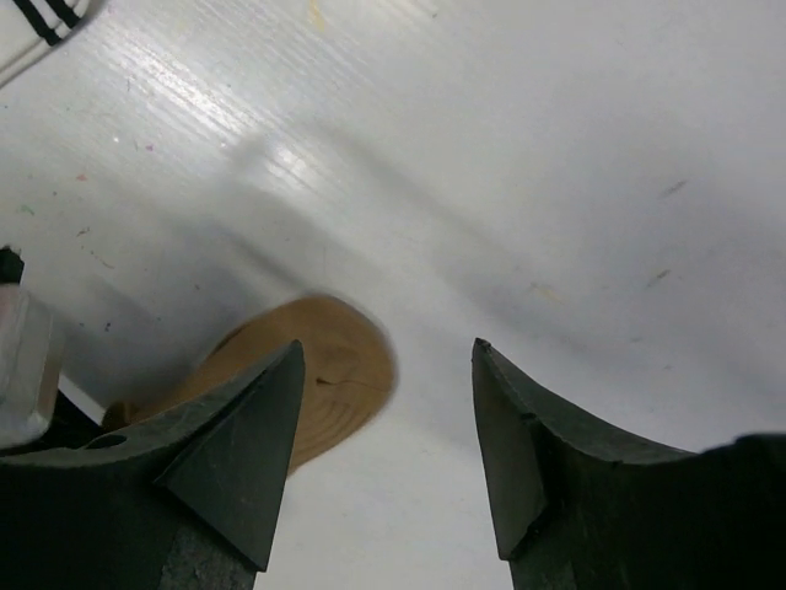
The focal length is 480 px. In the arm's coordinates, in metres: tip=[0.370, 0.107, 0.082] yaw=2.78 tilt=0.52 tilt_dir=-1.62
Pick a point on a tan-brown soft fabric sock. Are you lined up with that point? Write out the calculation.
Tan-brown soft fabric sock: at (332, 357)
Spot straight below the gripper: (420, 276)
Offset right in the picture ~ -0.041 m
Offset up in the picture ~ -0.040 m
Picture right, in the arm's axes = (cos(yaw), sin(yaw)) = (cos(2.78), sin(2.78)) = (-0.935, 0.354)
Picture up, in the arm's axes = (-sin(yaw), cos(yaw)) = (-0.354, -0.935)
Move = offset right * picture right + offset up * picture up = -0.041 * (-0.935, 0.354) + (-0.040) * (-0.354, -0.935) = (0.052, 0.023) m
New position = tip + move = (0.370, 0.107) + (0.052, 0.023) = (0.422, 0.130) m
Distance to move = sqrt(0.052**2 + 0.023**2) = 0.057 m
Lined up (within 0.02 m)? 0.057 >= 0.02, so no
